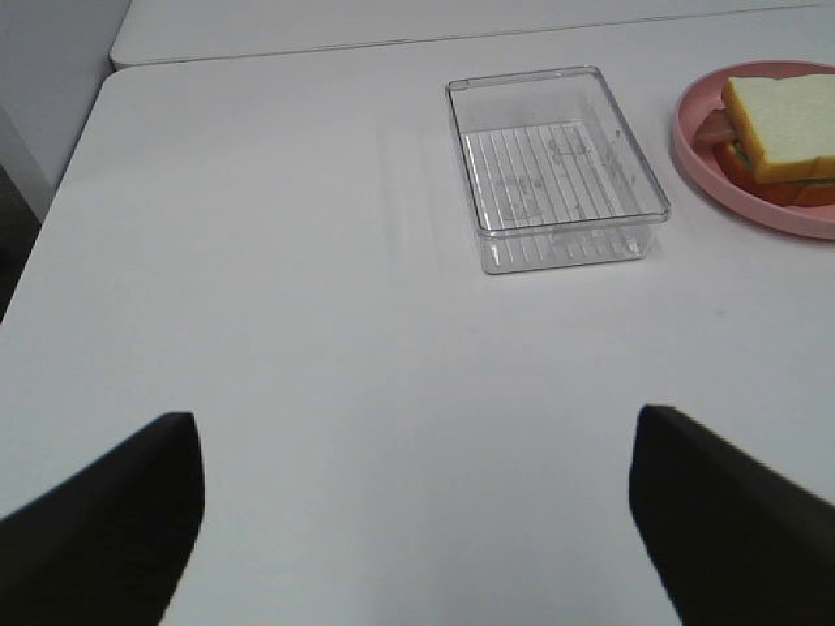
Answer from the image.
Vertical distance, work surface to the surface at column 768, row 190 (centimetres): 1.7
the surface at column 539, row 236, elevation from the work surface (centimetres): 3.3
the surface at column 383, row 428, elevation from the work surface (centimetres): 0.0
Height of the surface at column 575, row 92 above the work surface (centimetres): 2.9
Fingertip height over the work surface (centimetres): 24.6
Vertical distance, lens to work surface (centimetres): 35.9
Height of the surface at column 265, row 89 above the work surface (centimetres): 0.0
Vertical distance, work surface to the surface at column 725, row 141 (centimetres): 2.4
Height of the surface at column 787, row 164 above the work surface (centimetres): 4.6
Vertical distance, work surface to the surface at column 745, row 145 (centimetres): 3.6
